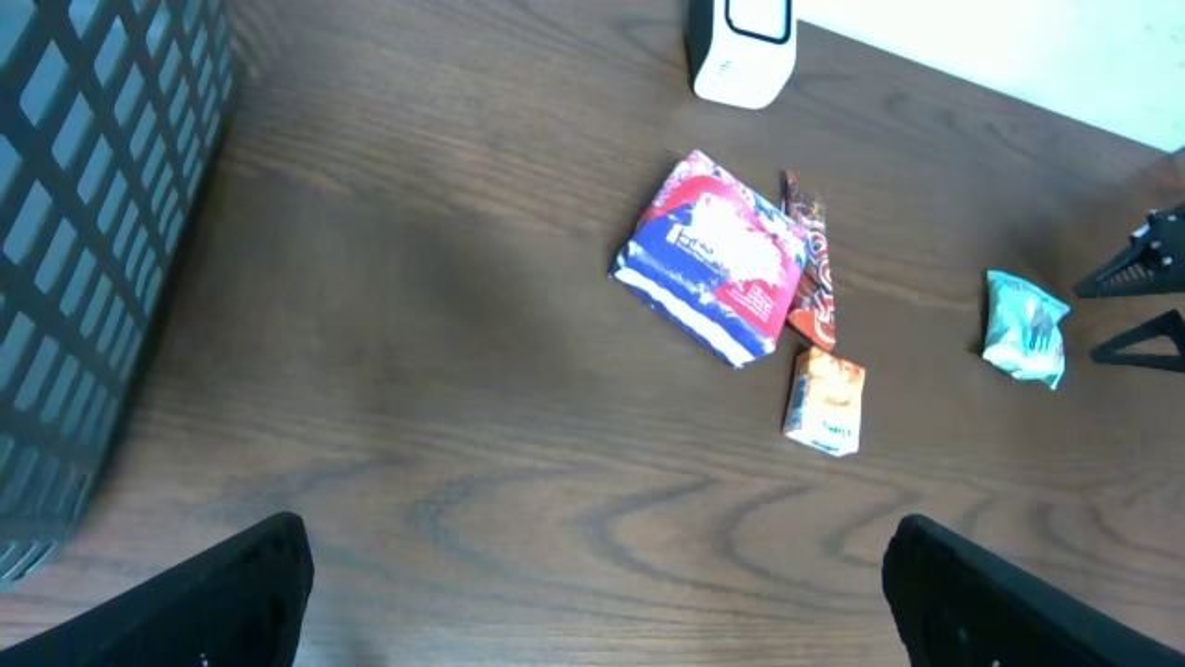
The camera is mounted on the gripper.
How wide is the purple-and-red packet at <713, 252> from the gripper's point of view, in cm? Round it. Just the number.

14

